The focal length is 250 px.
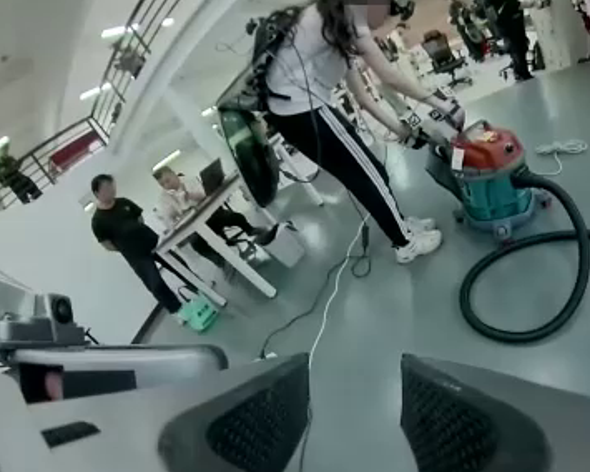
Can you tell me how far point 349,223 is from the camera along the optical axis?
178.8 centimetres

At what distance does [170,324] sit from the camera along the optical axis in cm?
271.5

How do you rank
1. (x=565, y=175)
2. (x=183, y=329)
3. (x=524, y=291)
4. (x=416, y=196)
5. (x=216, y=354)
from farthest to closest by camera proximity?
(x=183, y=329) → (x=416, y=196) → (x=565, y=175) → (x=524, y=291) → (x=216, y=354)

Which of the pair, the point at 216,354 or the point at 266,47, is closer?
the point at 216,354

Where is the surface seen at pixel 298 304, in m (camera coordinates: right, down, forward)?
(0.012, 0.410, 1.481)

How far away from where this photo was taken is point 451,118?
2.617 ft

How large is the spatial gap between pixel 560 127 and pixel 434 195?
3.405 ft

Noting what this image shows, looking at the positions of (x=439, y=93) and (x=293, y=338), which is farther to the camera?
(x=293, y=338)

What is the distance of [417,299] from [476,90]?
13.290 feet

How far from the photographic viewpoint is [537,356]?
475mm

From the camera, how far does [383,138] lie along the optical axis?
292.9 centimetres

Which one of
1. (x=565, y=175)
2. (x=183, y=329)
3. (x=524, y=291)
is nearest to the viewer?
(x=524, y=291)

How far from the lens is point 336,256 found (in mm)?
1584

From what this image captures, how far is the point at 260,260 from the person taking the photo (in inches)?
92.60

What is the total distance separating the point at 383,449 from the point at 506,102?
282.4 cm

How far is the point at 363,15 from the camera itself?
65.9cm

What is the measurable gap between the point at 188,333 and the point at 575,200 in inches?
113.30

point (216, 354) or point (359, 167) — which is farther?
point (359, 167)

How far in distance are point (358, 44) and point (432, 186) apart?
1077 millimetres

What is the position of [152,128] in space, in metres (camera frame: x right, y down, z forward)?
(-2.783, -1.981, 4.468)

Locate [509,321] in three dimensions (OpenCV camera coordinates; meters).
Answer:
(0.690, 0.295, 0.610)

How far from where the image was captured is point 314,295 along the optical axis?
1.441 metres

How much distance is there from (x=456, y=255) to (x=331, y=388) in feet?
2.585
